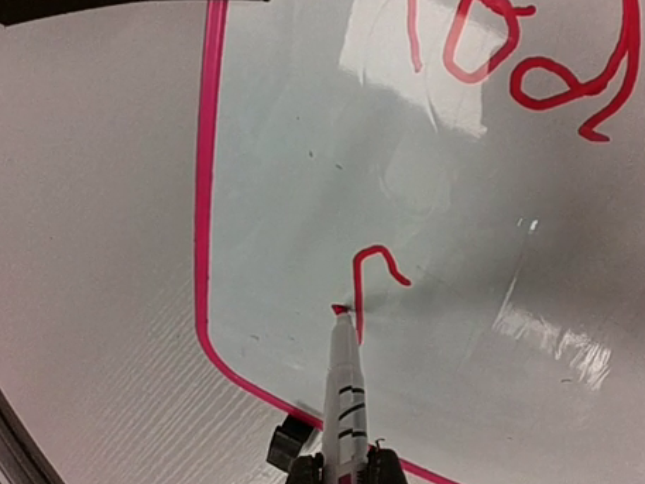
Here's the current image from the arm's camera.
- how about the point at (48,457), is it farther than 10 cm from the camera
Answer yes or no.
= yes
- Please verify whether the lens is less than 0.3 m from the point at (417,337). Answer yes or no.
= yes
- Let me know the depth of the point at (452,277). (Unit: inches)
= 5
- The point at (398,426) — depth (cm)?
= 18
